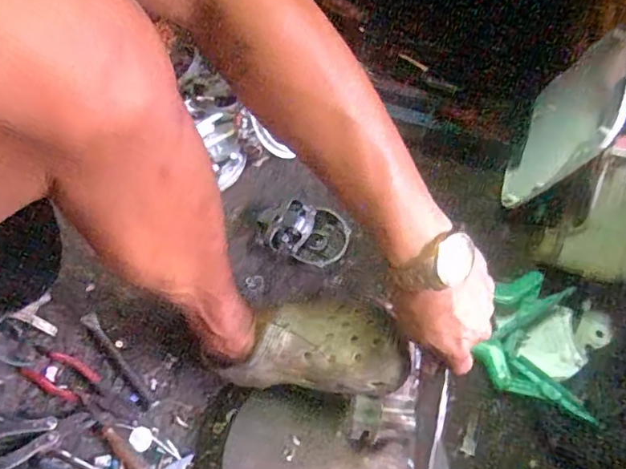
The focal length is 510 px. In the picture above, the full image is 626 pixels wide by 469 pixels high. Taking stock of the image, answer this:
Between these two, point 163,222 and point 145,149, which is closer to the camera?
point 145,149

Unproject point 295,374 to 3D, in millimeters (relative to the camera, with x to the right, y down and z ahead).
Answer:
(-19, 150, 548)

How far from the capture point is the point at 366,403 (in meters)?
0.53

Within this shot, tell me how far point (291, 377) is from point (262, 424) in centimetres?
12.3

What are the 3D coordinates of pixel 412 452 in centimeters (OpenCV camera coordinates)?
(10.6, 23.2, 54.7)

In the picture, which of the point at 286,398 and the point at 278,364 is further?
the point at 286,398

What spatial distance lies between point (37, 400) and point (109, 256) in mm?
416

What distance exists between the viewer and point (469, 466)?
63.6cm

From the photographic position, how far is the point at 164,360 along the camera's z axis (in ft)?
2.25

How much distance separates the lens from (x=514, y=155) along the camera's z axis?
82.3 cm

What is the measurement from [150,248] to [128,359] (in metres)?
0.38

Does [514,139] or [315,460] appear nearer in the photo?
[315,460]

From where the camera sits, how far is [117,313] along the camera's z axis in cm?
71.6

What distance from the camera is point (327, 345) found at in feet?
1.71

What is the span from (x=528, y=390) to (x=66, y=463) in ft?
1.83

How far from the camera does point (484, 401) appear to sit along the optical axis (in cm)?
66.0

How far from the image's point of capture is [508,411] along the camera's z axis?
656 millimetres

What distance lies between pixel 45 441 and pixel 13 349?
0.15 meters

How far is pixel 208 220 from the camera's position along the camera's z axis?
377mm

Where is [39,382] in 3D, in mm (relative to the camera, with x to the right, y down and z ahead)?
(-358, 193, 665)

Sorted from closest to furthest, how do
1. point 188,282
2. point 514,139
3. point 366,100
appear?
point 366,100, point 188,282, point 514,139

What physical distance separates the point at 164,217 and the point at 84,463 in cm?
41.9

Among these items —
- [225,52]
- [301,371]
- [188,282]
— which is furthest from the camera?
[301,371]
